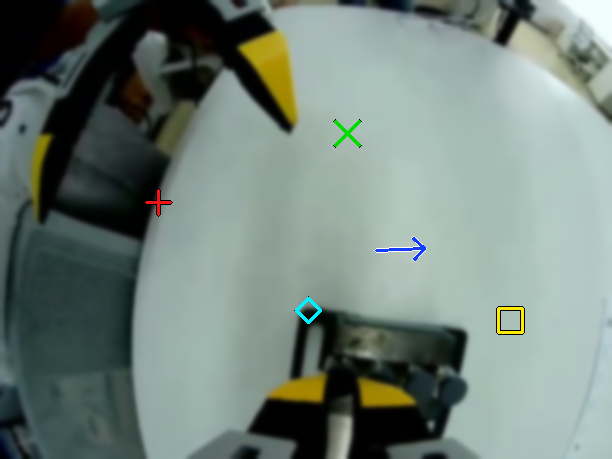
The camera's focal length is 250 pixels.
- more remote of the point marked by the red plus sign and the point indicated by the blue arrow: The point marked by the red plus sign
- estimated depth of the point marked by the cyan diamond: 7.0 in
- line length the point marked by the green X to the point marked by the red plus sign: 8.2 in
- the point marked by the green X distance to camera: 8.7 in
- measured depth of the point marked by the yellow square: 6.0 in
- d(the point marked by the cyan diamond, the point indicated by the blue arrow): 4.1 in
